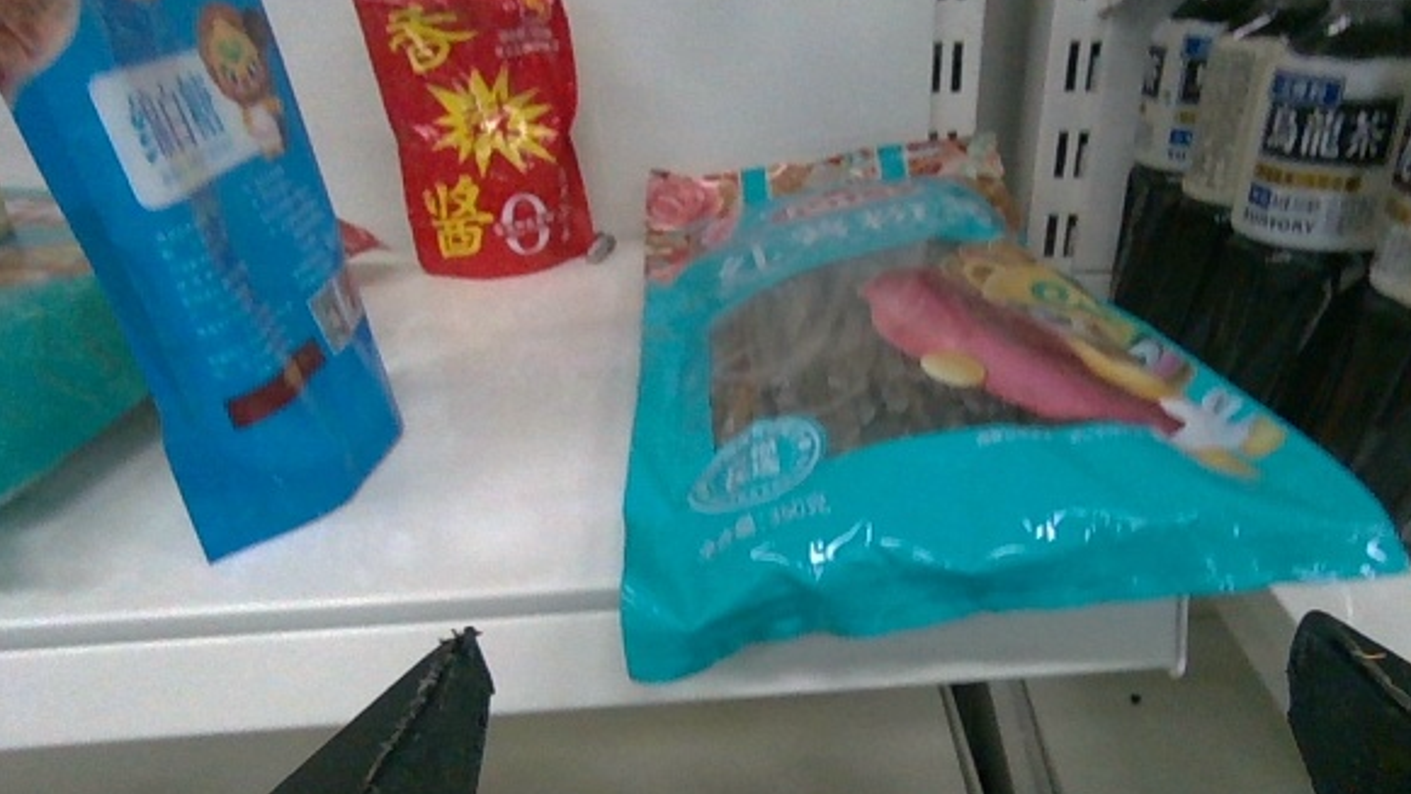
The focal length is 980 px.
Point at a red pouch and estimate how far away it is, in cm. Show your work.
Pixel: (469, 98)
Endpoints: (388, 112), (574, 65)
Apparent size = sqrt((574 - 388)^2 + (112 - 65)^2) = 192 px
True size: about 9.5 cm
Depth = focal length * true size / apparent size = 980 * 9.5 / 192 = 48.5 cm
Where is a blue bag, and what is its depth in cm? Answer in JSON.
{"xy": [205, 190], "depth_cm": 27.7}
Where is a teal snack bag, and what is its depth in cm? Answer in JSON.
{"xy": [967, 413], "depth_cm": 28.4}
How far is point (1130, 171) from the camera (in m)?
0.554
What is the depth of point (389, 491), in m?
0.333
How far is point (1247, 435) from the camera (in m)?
0.295
